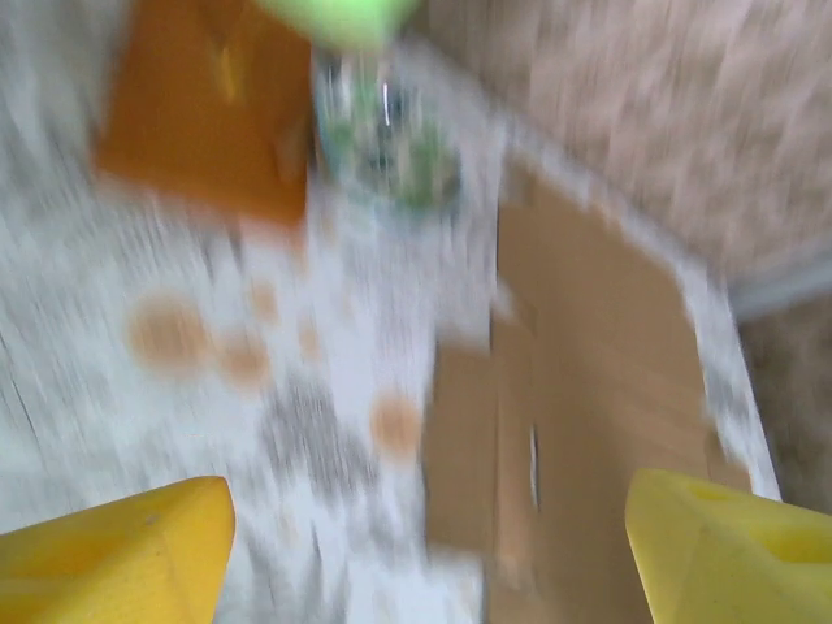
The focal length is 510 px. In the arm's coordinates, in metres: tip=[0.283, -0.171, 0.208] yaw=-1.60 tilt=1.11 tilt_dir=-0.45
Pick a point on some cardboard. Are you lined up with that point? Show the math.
Cardboard: at (585, 395)
Where the gripper would land, going straight down: (158, 556)
Error right in the picture: about 0.340 m
Error up in the picture: about 0.145 m
Picture right, in the arm's axes = (cos(yaw), sin(yaw)) = (cos(-1.60), sin(-1.60)) = (-0.029, -1.000)
Picture up, in the arm's axes = (-sin(yaw), cos(yaw)) = (1.000, -0.029)
Move = error right * picture right + error up * picture up = 0.340 * (-0.029, -1.000) + 0.145 * (1.000, -0.029) = (0.135, -0.344) m
Goal = tip + move = (0.283, -0.171) + (0.135, -0.344) = (0.418, -0.515) m
Distance to move = sqrt(0.135^2 + (-0.344)^2) = 0.370 m
Lined up (within 0.02 m)? 0.370 >= 0.02, so no
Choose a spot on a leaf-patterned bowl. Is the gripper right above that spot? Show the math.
Leaf-patterned bowl: at (388, 152)
Where the gripper would land, going straight down: (158, 556)
Error right in the picture: about 0.099 m
Error up in the picture: about 0.291 m
Picture right, in the arm's axes = (cos(yaw), sin(yaw)) = (cos(-1.60), sin(-1.60)) = (-0.029, -1.000)
Picture up, in the arm's axes = (-sin(yaw), cos(yaw)) = (1.000, -0.029)
Move = error right * picture right + error up * picture up = 0.099 * (-0.029, -1.000) + 0.291 * (1.000, -0.029) = (0.288, -0.107) m
Goal = tip + move = (0.283, -0.171) + (0.288, -0.107) = (0.571, -0.278) m
Distance to move = sqrt(0.288^2 + (-0.107)^2) = 0.307 m
Lined up (within 0.02 m)? 0.307 >= 0.02, so no
